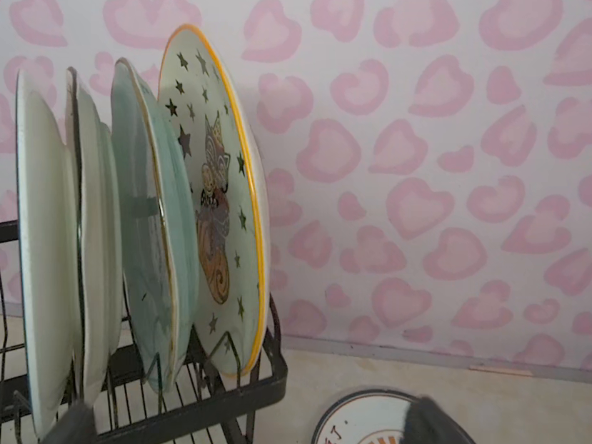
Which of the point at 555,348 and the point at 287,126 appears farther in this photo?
the point at 555,348

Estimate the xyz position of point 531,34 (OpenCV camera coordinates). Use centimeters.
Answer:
(22.1, -16.9, 46.2)

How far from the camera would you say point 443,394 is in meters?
0.605

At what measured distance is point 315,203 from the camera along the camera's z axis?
566 millimetres

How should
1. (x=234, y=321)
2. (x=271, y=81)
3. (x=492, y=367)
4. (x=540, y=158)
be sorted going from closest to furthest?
(x=234, y=321)
(x=271, y=81)
(x=540, y=158)
(x=492, y=367)

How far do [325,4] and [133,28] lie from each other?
0.198 meters

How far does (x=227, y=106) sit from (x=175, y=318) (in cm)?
10.7

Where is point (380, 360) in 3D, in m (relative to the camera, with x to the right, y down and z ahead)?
(0.100, 0.156, 0.634)

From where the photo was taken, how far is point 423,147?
52.6cm

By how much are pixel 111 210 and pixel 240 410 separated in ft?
0.424

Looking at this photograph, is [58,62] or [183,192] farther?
[58,62]

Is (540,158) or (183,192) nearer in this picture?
(183,192)

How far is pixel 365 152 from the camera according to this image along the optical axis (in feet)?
1.743

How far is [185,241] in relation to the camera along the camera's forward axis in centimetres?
24.2

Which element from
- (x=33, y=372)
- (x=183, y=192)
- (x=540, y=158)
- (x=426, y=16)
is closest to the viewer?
(x=33, y=372)

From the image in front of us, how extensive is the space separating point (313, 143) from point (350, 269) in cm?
16.5

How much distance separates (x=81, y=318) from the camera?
8.22 inches

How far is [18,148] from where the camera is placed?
20.1 cm

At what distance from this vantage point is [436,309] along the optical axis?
640mm

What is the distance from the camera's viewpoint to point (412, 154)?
1.743 ft

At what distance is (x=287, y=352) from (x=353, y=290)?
109mm

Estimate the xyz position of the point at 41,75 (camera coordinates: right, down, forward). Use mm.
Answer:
(-283, -152, 488)

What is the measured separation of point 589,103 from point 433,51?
16.2 cm
